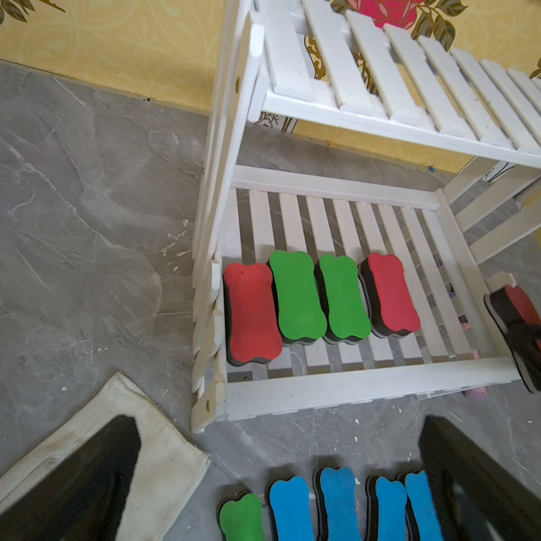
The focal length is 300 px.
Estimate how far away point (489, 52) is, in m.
0.510
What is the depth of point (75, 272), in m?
0.339
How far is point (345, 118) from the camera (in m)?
0.146
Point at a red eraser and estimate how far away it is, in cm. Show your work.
Position in the image: (250, 318)
Opposite edges: (250, 265), (255, 361)
Size in the image = sqrt((255 - 250)**2 + (361 - 265)**2) = 96 px
Physical size ~ 6.8 cm
Distance = focal length * physical size / size in the image = 300 * 6.8 / 96 = 21.2 cm
